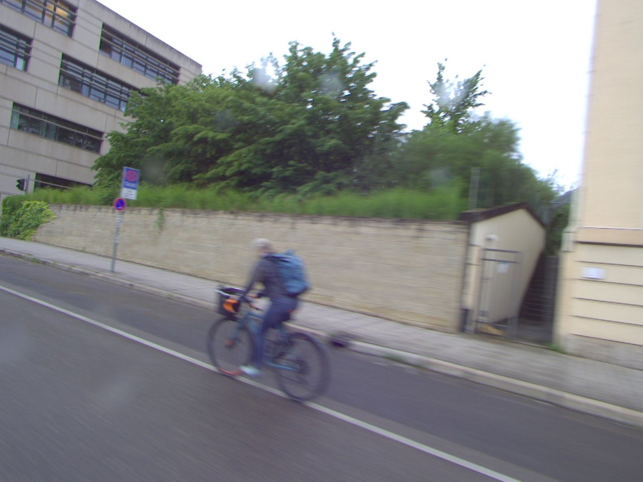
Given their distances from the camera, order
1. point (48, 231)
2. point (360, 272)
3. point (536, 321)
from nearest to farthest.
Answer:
1. point (360, 272)
2. point (536, 321)
3. point (48, 231)

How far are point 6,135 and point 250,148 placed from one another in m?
21.3

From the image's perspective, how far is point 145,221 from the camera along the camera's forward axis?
53.2 feet

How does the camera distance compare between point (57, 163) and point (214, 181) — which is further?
point (57, 163)

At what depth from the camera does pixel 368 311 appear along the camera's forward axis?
10.4 meters

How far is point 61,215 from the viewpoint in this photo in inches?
782

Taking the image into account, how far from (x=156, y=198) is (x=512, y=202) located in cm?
1350

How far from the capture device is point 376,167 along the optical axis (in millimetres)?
14672

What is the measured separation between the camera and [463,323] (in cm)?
953

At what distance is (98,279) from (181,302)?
374 cm

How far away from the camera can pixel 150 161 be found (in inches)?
838

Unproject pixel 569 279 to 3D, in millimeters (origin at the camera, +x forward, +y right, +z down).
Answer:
(8585, 5582, 826)

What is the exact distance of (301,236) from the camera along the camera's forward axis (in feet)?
39.1

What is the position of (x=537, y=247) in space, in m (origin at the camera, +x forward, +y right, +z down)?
(16.75, 9.39, 0.27)

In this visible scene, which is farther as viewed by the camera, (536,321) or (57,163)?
(57,163)

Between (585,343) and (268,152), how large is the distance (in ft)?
41.1

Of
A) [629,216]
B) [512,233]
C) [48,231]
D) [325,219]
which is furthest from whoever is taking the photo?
[48,231]

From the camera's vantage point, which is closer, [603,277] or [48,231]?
[603,277]

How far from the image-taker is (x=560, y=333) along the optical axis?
856 centimetres

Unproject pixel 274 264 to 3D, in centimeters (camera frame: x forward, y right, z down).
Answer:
(417, -48, 24)

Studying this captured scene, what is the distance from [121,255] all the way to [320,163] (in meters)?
8.99

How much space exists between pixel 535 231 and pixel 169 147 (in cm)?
1695

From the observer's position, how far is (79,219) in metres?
19.0
